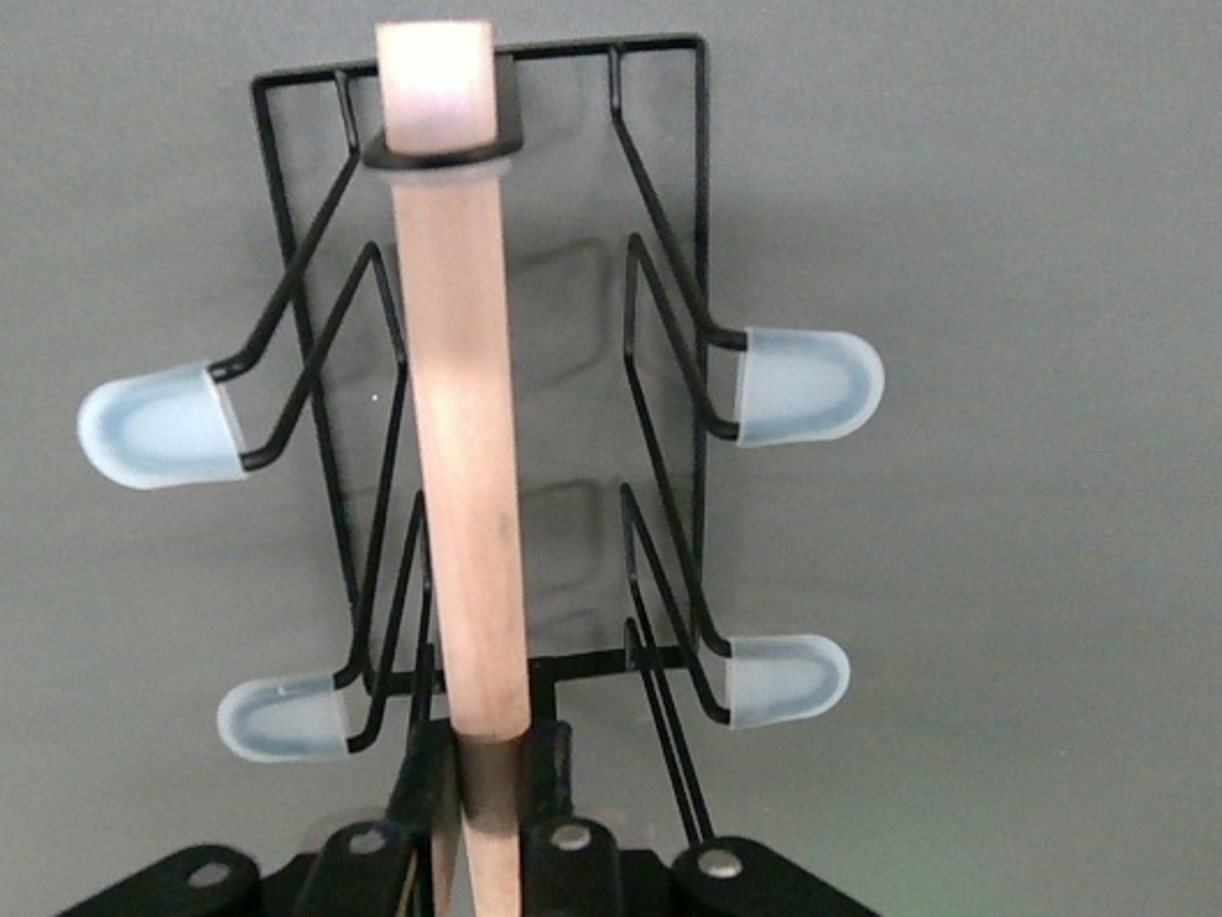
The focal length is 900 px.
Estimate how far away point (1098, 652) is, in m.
0.37
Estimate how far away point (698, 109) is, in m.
0.27
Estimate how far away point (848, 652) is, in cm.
36.3
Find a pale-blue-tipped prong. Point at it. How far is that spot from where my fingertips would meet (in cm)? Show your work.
Where the fingertips would meet: at (493, 815), depth ≈ 16.4 cm
Pale-blue-tipped prong: at (155, 430), depth ≈ 12.6 cm
Forward = object depth − fingertip depth = 12.6 − 16.4 = -3.8 cm
Right of the fingertips ≈ -4.5 cm
Down from the fingertips ≈ -6.9 cm
Total distance = √(forward² + right² + down²) = √((-3.8)² + (-4.5)² + (-6.9)²) = 9.1 cm
